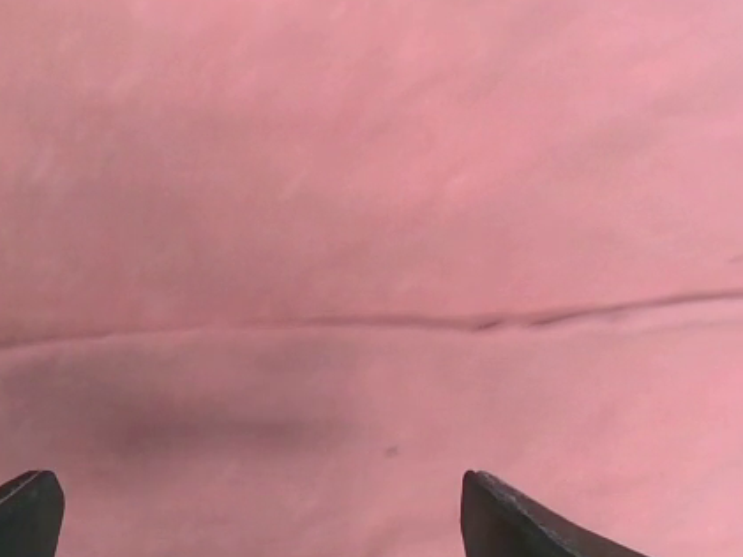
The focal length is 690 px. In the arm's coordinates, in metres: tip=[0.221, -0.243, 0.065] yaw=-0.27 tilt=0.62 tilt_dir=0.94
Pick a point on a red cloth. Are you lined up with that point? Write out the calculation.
Red cloth: pixel (226, 235)
Spot straight below the gripper: (219, 411)
Error right in the image ≈ 0.003 m
Error up in the image ≈ 0.050 m
Image right, in the arm's axes = (cos(yaw), sin(yaw)) = (cos(-0.27), sin(-0.27)) = (0.964, -0.267)
Image up, in the arm's axes = (-sin(yaw), cos(yaw)) = (0.267, 0.964)
Move = error right · image right + error up · image up = 0.003 · (0.964, -0.267) + 0.050 · (0.267, 0.964) = (0.016, 0.047) m
Goal = tip + move = (0.221, -0.243) + (0.016, 0.047) = (0.237, -0.196) m
Distance to move = √(0.016² + 0.047²) = 0.050 m
Lined up (within 0.02 m)? 0.050 ≥ 0.02, so no
